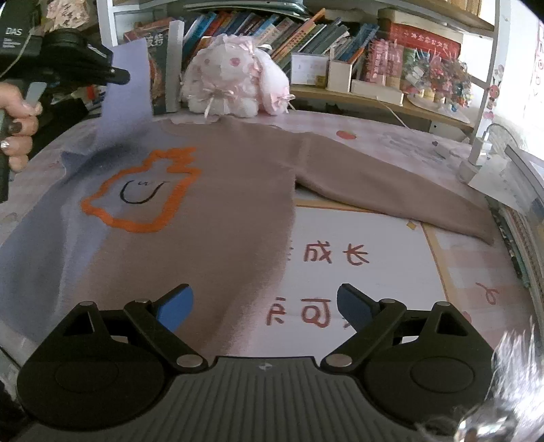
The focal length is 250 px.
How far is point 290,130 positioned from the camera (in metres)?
0.43

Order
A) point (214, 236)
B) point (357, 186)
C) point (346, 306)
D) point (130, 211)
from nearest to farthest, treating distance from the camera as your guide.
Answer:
point (346, 306) → point (214, 236) → point (130, 211) → point (357, 186)

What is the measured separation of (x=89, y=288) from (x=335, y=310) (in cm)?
21.8

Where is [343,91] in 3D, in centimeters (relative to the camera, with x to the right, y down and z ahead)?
(18.3, -30.4, 49.6)

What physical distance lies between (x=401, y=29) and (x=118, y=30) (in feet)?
2.29

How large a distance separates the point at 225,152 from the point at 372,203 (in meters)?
0.21

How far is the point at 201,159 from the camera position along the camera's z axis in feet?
1.12

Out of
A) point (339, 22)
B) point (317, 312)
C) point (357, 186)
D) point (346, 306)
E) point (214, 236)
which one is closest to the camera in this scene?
point (346, 306)

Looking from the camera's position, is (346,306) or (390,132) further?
(390,132)

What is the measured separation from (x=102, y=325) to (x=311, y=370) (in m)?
0.06

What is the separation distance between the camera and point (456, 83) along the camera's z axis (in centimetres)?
39.8

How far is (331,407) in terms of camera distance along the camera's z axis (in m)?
0.04

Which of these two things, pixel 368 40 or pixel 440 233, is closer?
pixel 440 233

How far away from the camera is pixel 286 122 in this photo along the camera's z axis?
45.2 centimetres

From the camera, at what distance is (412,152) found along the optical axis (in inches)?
15.21

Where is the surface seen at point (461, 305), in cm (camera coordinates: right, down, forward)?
(19.2, 7.6, 18.1)

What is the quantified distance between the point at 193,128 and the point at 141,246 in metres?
0.28

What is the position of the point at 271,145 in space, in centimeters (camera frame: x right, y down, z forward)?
(1.3, -12.1, 36.4)

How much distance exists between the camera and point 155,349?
2.34 inches

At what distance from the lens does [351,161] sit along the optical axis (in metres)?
0.34

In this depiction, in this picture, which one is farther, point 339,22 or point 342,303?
point 339,22

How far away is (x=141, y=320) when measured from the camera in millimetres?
73

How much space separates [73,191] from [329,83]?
0.54 meters
